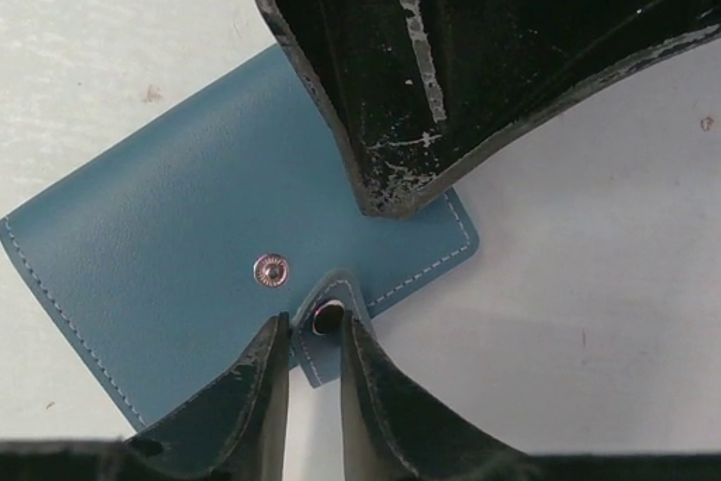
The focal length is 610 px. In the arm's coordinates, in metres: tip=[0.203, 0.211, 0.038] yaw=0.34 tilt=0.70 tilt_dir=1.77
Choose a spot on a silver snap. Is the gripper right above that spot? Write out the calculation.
Silver snap: pixel (271, 268)
Going straight down, the gripper lands at: (310, 322)
Error right in the picture ≈ -0.009 m
Error up in the picture ≈ 0.013 m
Picture right, in the arm's axes = (cos(yaw), sin(yaw)) = (cos(0.34), sin(0.34)) = (0.943, 0.333)
Picture up, in the arm's axes = (-sin(yaw), cos(yaw)) = (-0.333, 0.943)
Move = error right · picture right + error up · picture up = -0.009 · (0.943, 0.333) + 0.013 · (-0.333, 0.943) = (-0.013, 0.009) m
Target = tip + move = (0.203, 0.211) + (-0.013, 0.009) = (0.190, 0.220) m
Distance to move = √((-0.013)² + 0.009²) = 0.016 m
Lined up (within 0.02 m)? 0.016 < 0.02, so yes
